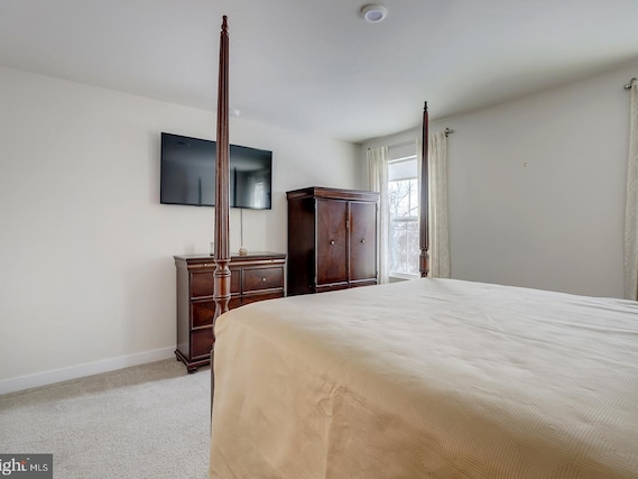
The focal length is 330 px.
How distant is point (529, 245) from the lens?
3.10m

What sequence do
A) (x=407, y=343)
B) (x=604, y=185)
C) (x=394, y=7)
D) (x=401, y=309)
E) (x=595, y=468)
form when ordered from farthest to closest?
(x=604, y=185) > (x=394, y=7) > (x=401, y=309) > (x=407, y=343) > (x=595, y=468)

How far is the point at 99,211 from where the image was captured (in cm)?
306

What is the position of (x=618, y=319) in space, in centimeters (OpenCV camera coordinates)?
(121, 32, 126)

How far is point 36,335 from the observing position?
282 cm

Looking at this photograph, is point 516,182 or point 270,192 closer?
point 516,182

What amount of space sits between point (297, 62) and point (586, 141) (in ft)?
8.40

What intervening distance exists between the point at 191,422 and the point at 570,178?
3.62 metres

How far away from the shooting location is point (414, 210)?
429 cm

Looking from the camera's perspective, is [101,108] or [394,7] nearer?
[394,7]

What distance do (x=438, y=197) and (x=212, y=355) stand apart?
123 inches

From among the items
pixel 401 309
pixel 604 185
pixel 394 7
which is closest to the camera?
pixel 401 309

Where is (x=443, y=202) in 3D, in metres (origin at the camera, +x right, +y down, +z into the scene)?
(1.48, -0.44, 3.79)

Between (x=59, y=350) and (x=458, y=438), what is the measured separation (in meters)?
3.42

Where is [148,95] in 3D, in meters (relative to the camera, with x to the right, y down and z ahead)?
(-1.63, -1.38, 3.22)

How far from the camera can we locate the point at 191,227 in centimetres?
354

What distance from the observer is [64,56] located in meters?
2.51

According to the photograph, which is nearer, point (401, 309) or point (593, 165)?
point (401, 309)

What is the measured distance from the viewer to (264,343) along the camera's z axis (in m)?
1.25

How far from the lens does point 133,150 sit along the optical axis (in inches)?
127

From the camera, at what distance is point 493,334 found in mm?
1089

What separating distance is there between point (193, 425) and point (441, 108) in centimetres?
364

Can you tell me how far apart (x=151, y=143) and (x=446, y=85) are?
2870 millimetres
